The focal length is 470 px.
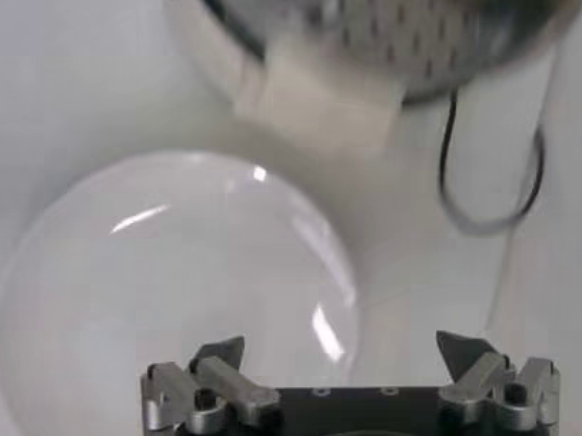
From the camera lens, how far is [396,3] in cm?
33.8

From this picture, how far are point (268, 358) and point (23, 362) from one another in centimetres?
20.6

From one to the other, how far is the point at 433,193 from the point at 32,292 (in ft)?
1.28

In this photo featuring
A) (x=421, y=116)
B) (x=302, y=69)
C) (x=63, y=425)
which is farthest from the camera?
(x=421, y=116)

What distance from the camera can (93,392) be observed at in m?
0.41

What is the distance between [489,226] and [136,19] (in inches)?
16.30

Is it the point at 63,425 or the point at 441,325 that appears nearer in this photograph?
the point at 63,425

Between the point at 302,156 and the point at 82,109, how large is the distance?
0.20 m

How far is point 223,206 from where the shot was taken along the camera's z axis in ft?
1.43

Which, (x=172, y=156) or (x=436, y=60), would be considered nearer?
(x=436, y=60)

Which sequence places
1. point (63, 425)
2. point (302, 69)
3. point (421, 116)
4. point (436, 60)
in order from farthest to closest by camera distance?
point (421, 116)
point (63, 425)
point (436, 60)
point (302, 69)

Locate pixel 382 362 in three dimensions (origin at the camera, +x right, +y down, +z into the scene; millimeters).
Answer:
(96, 152, 484)

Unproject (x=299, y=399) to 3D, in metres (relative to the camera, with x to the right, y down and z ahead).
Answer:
(0.003, 0.061, 0.157)

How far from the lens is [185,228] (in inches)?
16.97

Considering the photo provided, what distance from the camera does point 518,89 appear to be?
1.742ft

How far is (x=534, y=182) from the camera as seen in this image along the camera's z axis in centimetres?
52.2

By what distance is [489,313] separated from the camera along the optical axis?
1.697 feet

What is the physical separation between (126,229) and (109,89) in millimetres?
122

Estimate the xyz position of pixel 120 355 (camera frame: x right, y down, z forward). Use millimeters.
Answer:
(-149, 121, 419)

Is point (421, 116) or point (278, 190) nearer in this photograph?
point (278, 190)

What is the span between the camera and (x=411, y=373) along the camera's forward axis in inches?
19.42

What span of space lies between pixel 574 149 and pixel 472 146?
0.11 metres

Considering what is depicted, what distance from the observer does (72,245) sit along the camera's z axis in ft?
1.32
